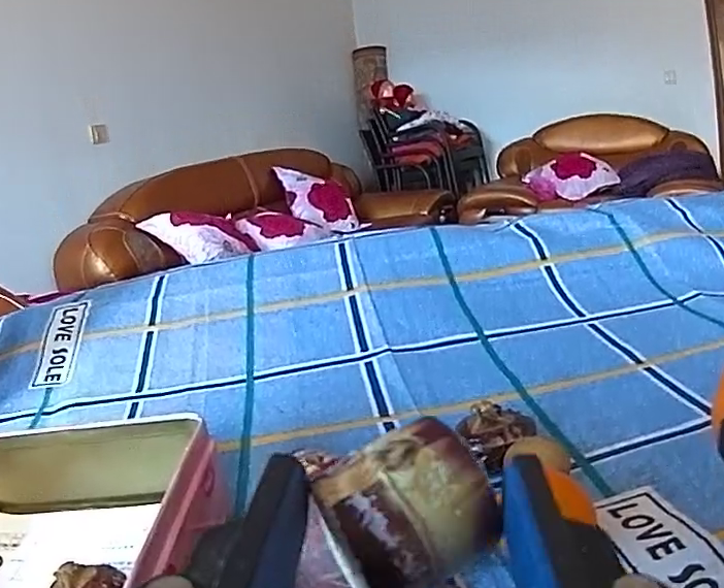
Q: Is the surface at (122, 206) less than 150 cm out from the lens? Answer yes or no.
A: no
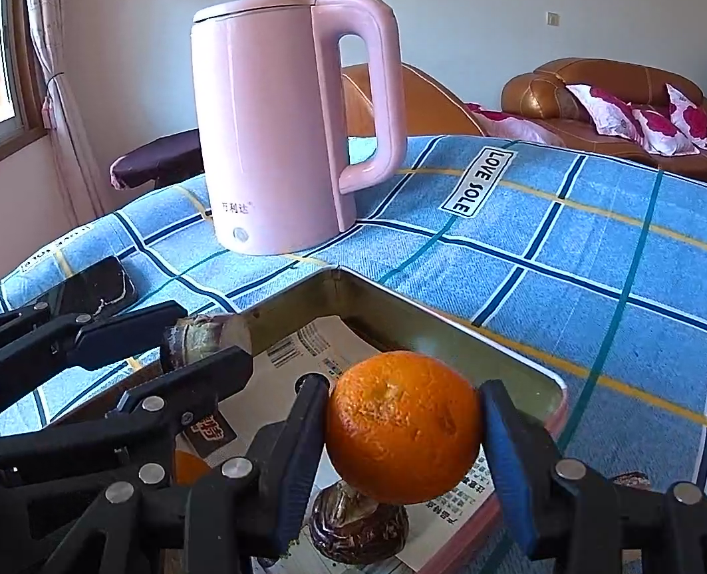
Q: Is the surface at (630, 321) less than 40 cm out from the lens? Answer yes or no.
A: yes
